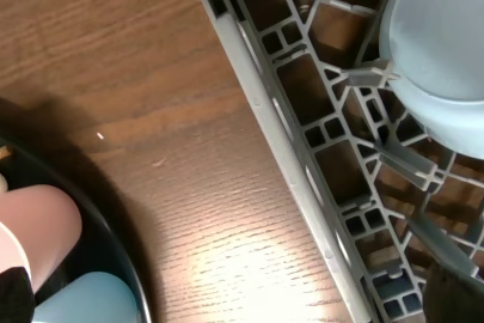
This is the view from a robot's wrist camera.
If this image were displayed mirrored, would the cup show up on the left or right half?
right
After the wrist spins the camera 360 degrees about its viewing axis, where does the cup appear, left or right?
left
